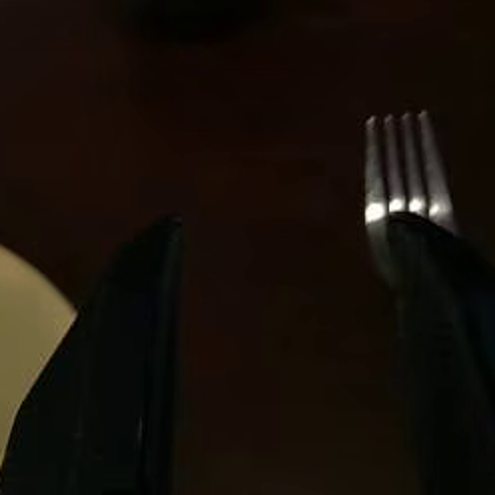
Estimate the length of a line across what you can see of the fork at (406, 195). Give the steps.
Actual span ≈ 2.2 cm
Edge pixels: (366, 203), (447, 189)
Apparent span = √((447 − 366)² + (203 − 189)²) = 82 px
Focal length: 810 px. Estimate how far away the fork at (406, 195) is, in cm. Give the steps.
Distance from the camera = focal length × actual span / apparent span = 810 × 2.2 / 82 = 21.7 cm
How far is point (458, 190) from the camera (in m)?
0.220
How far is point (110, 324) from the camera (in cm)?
8.0
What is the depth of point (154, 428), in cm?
7.4
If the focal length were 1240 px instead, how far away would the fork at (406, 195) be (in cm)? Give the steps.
Distance from the camera = focal length × actual span / apparent span = 1240 × 2.2 / 82 = 33.3 cm
